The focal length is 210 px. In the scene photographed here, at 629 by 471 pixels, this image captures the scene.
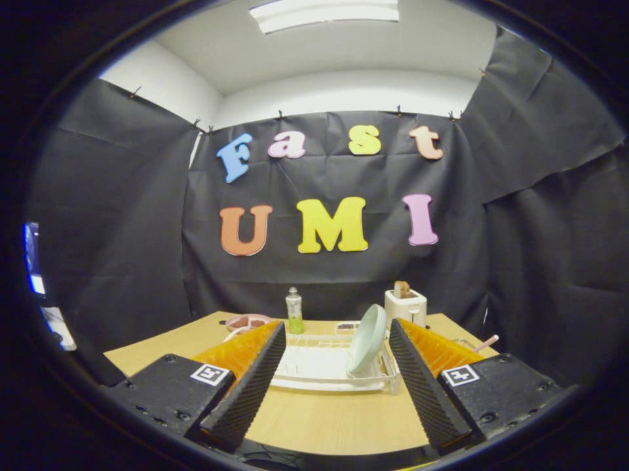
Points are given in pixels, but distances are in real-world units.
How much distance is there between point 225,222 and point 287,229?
38.1cm

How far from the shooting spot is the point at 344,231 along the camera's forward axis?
1075 millimetres

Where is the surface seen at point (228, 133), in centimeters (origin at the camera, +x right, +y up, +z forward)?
(-64.5, 83.8, 125.2)

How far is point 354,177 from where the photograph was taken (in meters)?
1.101

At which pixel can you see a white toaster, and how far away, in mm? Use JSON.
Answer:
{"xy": [405, 305], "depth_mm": 636}

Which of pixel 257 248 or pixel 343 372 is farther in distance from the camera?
pixel 257 248

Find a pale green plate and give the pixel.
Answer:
(368, 340)

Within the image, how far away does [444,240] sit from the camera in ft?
3.276

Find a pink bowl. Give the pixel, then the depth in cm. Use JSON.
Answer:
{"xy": [247, 321], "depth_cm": 83.8}

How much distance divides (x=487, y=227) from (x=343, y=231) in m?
0.867

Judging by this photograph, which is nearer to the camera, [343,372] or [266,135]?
[343,372]

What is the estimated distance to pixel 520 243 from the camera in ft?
2.028

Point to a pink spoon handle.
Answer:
(486, 343)

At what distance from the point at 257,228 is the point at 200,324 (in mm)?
640

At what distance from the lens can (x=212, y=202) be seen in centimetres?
118.2

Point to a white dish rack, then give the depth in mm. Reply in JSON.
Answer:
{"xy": [316, 366], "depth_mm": 454}

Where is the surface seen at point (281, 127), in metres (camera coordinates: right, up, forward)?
(-0.241, 0.809, 1.208)

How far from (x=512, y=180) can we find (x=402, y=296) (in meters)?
0.849

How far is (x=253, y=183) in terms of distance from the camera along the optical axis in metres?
1.166

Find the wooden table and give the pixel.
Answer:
(329, 418)

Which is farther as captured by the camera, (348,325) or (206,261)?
(206,261)

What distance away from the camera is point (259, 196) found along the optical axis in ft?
3.766

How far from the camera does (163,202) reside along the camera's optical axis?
39.08 inches
